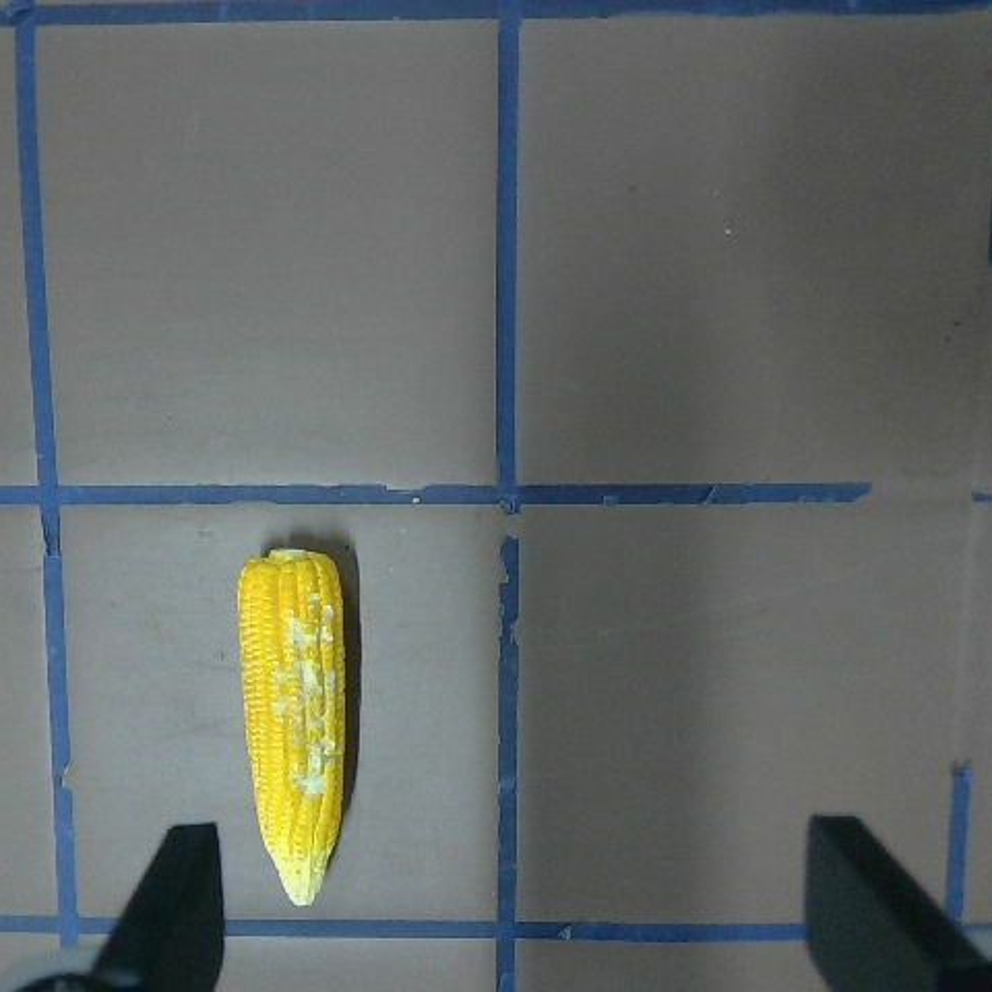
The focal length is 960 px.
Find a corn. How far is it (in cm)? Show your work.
Pixel: (290, 600)
Endpoints: (287, 550), (305, 905)
Size in the image = √((305 - 287)² + (905 - 550)²) = 355 px
True size ≈ 18.4 cm
Distance = focal length · true size / size in the image = 960 · 18.4 / 355 = 49.8 cm
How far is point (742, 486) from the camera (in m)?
0.490
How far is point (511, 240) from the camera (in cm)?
47.8
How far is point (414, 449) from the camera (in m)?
0.492
